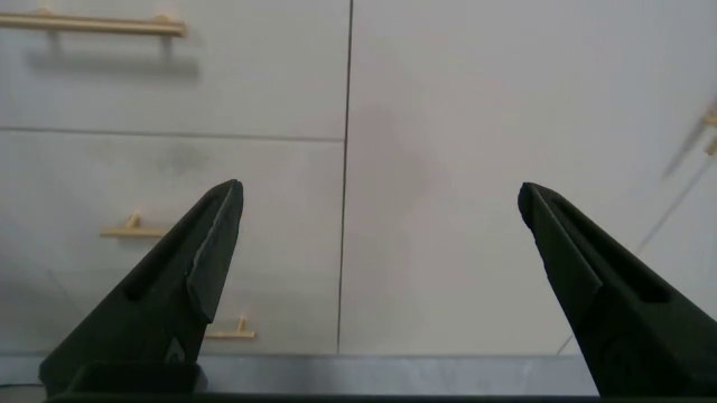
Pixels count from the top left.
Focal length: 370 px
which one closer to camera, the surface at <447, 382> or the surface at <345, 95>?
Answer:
The surface at <345, 95>
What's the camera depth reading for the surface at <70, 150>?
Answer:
Approx. 0.37 m
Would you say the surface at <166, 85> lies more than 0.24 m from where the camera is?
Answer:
Yep
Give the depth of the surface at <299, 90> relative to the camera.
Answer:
Approx. 0.34 m
